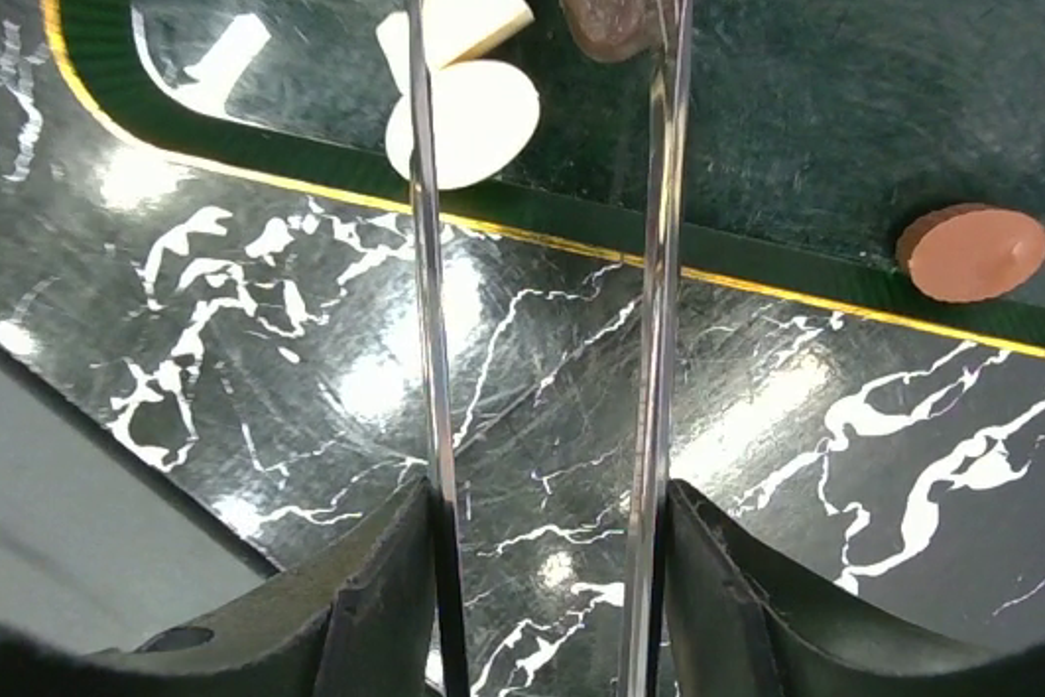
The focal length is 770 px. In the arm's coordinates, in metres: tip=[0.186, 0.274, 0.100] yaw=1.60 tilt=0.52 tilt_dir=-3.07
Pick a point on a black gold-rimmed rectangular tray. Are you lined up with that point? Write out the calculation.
Black gold-rimmed rectangular tray: pixel (900, 65)
Going straight down, the gripper lands at: (558, 352)
Error right in the picture ≈ 0.090 m
Error up in the picture ≈ 0.080 m
Picture right, in the arm's axes = (cos(yaw), sin(yaw)) = (cos(1.60), sin(1.60)) = (-0.029, 1.000)
Picture up, in the arm's axes = (-sin(yaw), cos(yaw)) = (-1.000, -0.029)
Move = error right × picture right + error up × picture up = 0.090 × (-0.029, 1.000) + 0.080 × (-1.000, -0.029) = (-0.083, 0.088) m
Goal = tip + move = (0.186, 0.274) + (-0.083, 0.088) = (0.103, 0.362) m
Distance to move = √((-0.083)² + 0.088²) = 0.121 m
Lined up (within 0.02 m)? 0.121 ≥ 0.02, so no
